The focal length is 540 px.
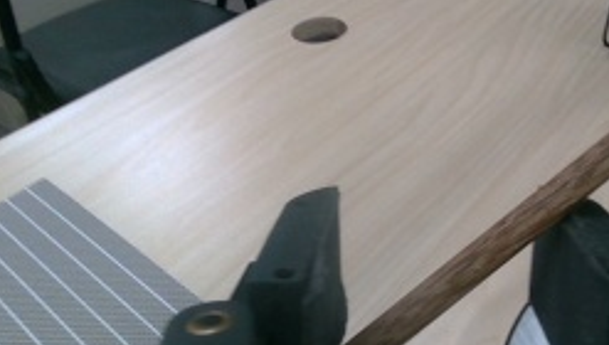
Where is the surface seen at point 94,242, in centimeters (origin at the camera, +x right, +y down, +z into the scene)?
(-11.7, 4.1, 32.4)

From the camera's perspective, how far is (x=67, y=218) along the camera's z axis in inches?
13.54

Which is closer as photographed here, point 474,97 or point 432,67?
point 474,97

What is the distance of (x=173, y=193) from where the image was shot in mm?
346

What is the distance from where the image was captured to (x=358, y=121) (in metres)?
0.373

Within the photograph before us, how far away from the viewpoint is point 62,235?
1.093 ft

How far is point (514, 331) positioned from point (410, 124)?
0.196 metres

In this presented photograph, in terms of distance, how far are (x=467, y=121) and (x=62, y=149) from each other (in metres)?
0.280

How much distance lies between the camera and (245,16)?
1.717 ft

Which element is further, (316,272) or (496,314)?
(496,314)

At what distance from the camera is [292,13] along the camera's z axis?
1.700 ft

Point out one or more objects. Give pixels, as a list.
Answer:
- chopstick [605, 154]

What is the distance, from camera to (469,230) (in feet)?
0.932

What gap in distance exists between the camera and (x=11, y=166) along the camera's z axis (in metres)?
0.394

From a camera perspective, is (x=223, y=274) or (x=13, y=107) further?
(x=13, y=107)

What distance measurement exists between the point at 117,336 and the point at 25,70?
27.42 inches

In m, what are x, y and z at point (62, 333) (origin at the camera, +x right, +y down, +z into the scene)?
(-0.117, 0.080, 0.279)

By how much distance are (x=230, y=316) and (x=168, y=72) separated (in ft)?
1.362
